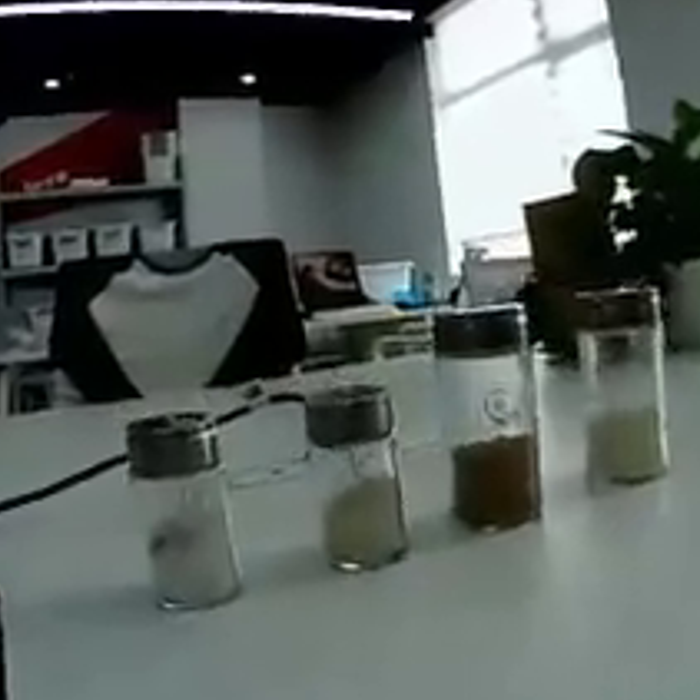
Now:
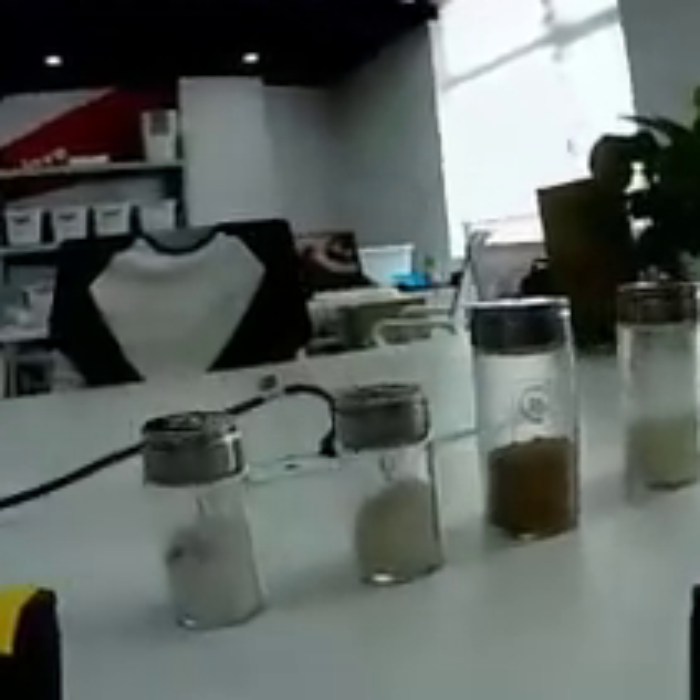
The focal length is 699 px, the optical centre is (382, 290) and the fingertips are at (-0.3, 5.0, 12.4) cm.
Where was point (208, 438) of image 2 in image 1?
[187, 435]
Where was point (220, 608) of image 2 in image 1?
[200, 592]
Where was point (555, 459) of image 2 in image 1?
[517, 455]
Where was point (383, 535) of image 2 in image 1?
[349, 526]
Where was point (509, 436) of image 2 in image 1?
[473, 434]
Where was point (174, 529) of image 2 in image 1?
[158, 520]
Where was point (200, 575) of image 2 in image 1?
[182, 562]
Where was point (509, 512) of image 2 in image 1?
[472, 505]
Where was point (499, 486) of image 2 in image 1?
[462, 480]
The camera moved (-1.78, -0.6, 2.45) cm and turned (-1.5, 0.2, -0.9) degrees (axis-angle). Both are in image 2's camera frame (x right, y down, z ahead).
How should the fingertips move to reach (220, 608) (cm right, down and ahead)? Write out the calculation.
In image 1: (200, 592)
Lens distortion: large, but it mostly cancels out here
With the camera's turn undone = (200, 592) rotated by (1.5, -0.2, 0.9) degrees = (195, 568)
Disparity in y = 568 - 608 = -40 px
Pixels from centre = 568 - 290 = 278 px
Depth = (focal length * move down - pixels from centre * move ahead) / disparity = (699 * (-0.6) - 278 * 2.45) / (-40) = (-419.4 - 681.1) / (-40) = -1100.5 / (-40) = 27.5 cm
Right of the camera ~ -7.0 cm
Down from the camera ~ 13.8 cm
Offset = (right, down, depth) - fingertips = (-7.0, 13.8, 27.5) - (-0.3, 5.0, 12.4) = (-6.7, 8.8, 15.1) cm
Between the fingers? no
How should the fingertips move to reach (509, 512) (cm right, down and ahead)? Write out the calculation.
In image 1: (472, 505)
Lens distortion: small
With the camera's turn undone = (472, 505) rotated by (1.5, -0.2, 0.9) degrees = (466, 486)
Disparity in x = 466 - 509 = -43 px
Pixels from centre = 466 - 382 = 84 px
Depth = (focal length * move right - pixels from centre * move ahead) / disparity = (699 * (-1.78) - 84 * 2.45) / (-43) = (-1244.22 - 205.8) / (-43) = -1450.02 / (-43) = 33.7 cm
Right of the camera ~ 6.4 cm
Down from the camera ~ 11.2 cm
Offset = (right, down, depth) - fingertips = (6.4, 11.2, 33.7) - (-0.3, 5.0, 12.4) = (6.7, 6.2, 21.3) cm
Between the fingers? no
